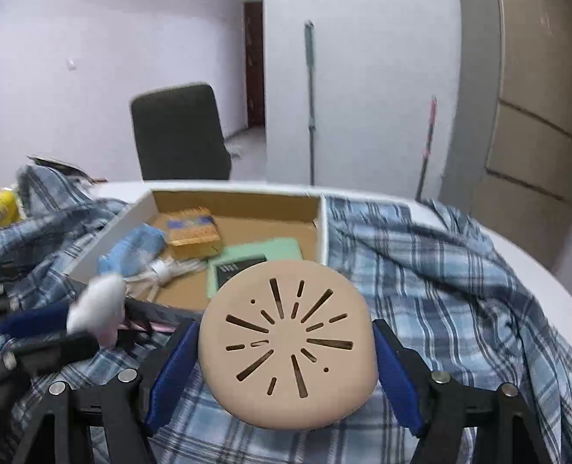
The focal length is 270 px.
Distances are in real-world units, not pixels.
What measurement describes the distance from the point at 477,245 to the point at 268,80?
1276 millimetres

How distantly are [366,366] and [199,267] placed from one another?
0.695ft

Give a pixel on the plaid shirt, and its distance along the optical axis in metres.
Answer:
(455, 291), 0.235 metres

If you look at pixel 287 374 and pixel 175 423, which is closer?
pixel 287 374

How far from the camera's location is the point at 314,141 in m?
1.32

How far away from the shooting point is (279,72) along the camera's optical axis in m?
1.17

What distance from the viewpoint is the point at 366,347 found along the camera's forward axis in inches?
3.78

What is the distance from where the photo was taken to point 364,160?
1.30 meters

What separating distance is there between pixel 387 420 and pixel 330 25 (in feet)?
4.60

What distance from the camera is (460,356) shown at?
0.18 metres

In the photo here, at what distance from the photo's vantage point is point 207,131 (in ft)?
3.36

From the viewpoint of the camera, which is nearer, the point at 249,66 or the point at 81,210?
the point at 81,210

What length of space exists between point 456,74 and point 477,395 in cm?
140.2

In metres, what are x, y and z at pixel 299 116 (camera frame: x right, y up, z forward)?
(0.071, 0.591, 1.269)

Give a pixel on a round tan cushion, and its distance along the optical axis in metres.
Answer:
(287, 343), 0.103 metres

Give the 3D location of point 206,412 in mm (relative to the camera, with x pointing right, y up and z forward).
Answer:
(-55, -123, 146)

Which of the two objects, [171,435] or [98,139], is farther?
[98,139]

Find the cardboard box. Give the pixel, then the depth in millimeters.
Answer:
(239, 209), 337 millimeters

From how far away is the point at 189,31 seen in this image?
7.067ft

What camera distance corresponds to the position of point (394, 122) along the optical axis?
1.16 m
